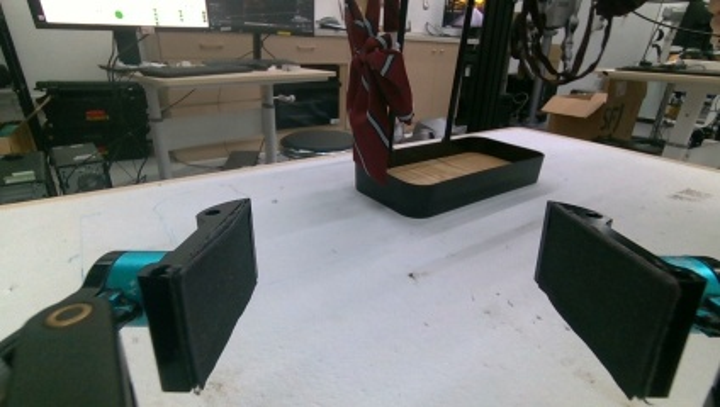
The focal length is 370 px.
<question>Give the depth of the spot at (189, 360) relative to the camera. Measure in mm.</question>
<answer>69 mm</answer>
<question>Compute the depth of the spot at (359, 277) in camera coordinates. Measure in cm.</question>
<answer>22.9 cm</answer>
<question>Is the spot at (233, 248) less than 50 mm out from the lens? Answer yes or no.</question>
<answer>no</answer>
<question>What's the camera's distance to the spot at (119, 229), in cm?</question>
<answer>27.5 cm</answer>
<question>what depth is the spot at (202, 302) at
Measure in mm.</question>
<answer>74 mm</answer>
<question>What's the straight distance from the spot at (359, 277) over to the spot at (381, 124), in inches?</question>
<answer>4.7 in</answer>
